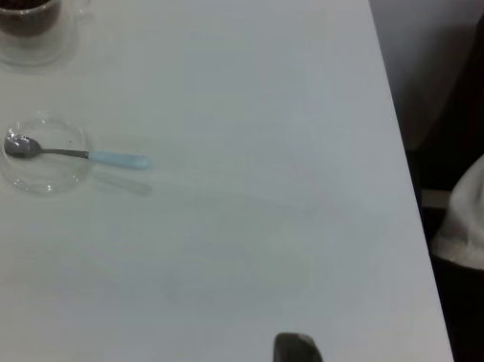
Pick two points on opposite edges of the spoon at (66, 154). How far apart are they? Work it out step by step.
Real size ≈ 13.9 cm
Endpoints: (4, 144), (149, 168)
Apparent size = √((149 − 4)² + (168 − 144)²) = 147 px
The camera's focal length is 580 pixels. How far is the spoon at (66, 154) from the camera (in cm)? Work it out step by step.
Depth = focal length × real size ÷ apparent size = 580 × 13.9 ÷ 147 = 54.8 cm
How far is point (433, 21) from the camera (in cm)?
89.4
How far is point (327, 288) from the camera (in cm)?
51.0
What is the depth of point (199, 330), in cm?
48.1
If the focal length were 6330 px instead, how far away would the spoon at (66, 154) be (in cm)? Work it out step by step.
Depth = focal length × real size ÷ apparent size = 6330 × 13.9 ÷ 147 = 598.6 cm
